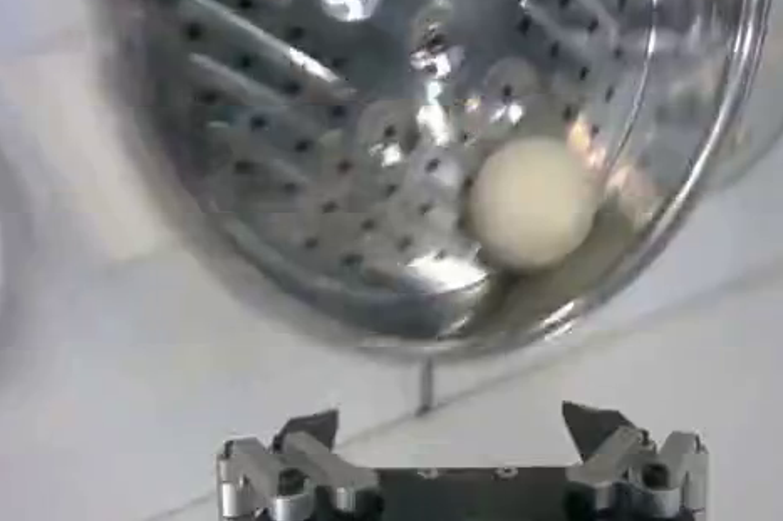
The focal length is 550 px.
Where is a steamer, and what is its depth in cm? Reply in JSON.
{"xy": [307, 206], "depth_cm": 29.1}
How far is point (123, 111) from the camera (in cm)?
19.4
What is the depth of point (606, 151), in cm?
33.7
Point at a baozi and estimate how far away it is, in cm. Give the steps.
Position in the image: (532, 201)
Endpoints: (515, 142), (547, 265)
Span in pixels = √((547 − 515)² + (265 − 142)²) = 127 px
Physical span ≈ 7.2 cm
Distance from the camera = focal length × physical span / span in pixels = 550 × 7.2 / 127 = 31.2 cm
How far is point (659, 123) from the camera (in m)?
0.32
